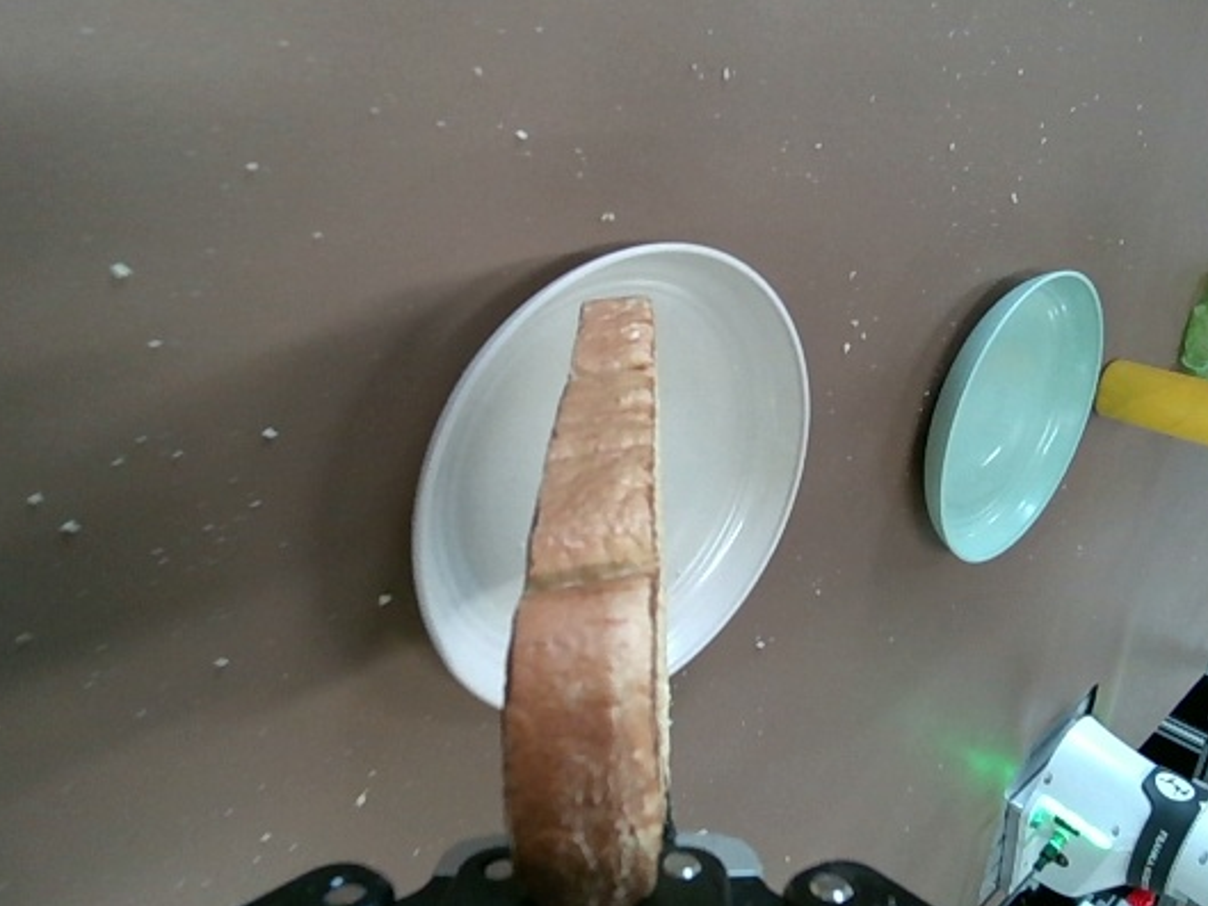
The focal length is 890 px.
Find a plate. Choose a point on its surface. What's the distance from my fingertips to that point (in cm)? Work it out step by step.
Where the fingertips would meet: at (610, 798), depth: about 16.4 cm
Plate: at (1015, 398), depth: about 59.6 cm
Ahead = object depth - fingertip depth = 59.6 - 16.4 = 43.2 cm
Right of the fingertips: about 24.6 cm
Down from the fingertips: about -10.7 cm
Distance = sqrt(ahead^2 + right^2 + down^2) = sqrt(43.2^2 + 24.6^2 + (-10.7)^2) = 50.9 cm
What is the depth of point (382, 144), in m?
0.26
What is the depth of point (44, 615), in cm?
24.4
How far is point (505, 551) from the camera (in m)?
0.33
